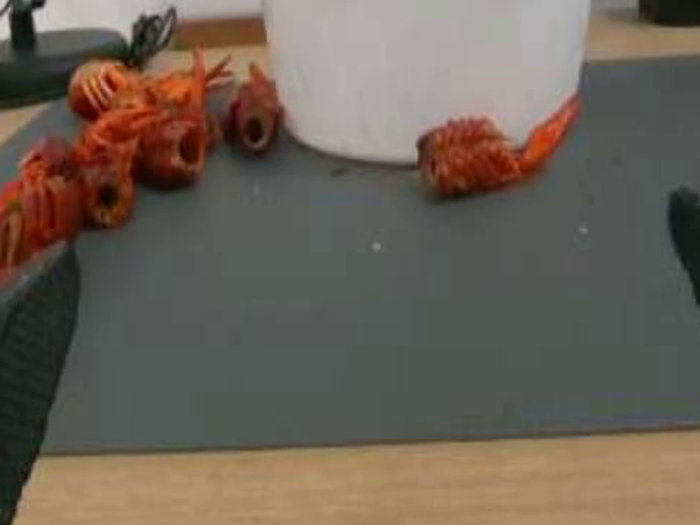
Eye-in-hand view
Question: What's the distance from my viewpoint to the spot at x=585, y=67?
a: 11.8 cm b: 55.0 cm c: 25.5 cm
Answer: b

Question: For the spot at x=591, y=274 and the spot at x=448, y=219, which is farther from the camera?
a: the spot at x=448, y=219 b: the spot at x=591, y=274
Answer: a

Question: Which would the camera see as farther away: the spot at x=330, y=285 or the spot at x=413, y=356?
a: the spot at x=413, y=356 b: the spot at x=330, y=285
Answer: b

Question: Q: distance between the spot at x=537, y=234 and the spot at x=503, y=267?
a: 5.3 cm b: 2.0 cm c: 3.3 cm d: 1.2 cm
Answer: c

